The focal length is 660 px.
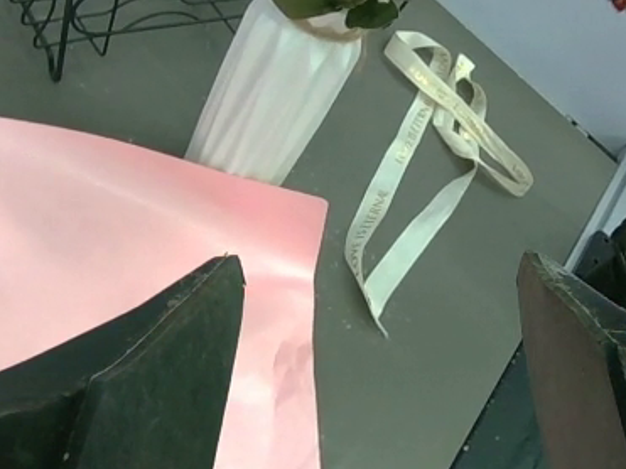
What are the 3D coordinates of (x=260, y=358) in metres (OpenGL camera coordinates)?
(-0.038, -0.093, -0.512)

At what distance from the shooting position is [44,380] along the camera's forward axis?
0.084 metres

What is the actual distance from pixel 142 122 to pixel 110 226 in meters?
0.108

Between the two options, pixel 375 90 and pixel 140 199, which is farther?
pixel 375 90

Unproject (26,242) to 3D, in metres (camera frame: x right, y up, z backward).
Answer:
(-0.203, -0.004, -0.490)

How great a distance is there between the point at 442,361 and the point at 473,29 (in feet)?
1.558

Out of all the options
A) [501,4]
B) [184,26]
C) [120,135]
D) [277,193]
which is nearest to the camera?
[277,193]

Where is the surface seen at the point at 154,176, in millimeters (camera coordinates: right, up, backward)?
(-122, 46, -521)

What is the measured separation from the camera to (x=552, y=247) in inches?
26.97

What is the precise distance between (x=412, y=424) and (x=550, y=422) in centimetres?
43.7

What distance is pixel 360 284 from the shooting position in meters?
0.573

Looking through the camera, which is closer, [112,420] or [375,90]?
[112,420]

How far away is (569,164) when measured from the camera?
77.9 centimetres

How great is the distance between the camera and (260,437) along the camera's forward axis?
1.587 ft

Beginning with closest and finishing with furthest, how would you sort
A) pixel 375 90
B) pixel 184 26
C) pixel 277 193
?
pixel 277 193
pixel 184 26
pixel 375 90

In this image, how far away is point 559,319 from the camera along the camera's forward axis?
0.110 meters

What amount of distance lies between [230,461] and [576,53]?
0.660 m

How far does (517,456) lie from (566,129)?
1.442 feet

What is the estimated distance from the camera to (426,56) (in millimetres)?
768

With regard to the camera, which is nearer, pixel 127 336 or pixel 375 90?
pixel 127 336

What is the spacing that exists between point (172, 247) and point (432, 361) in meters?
0.239

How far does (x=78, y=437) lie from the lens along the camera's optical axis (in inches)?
2.92

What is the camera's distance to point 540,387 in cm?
12.6
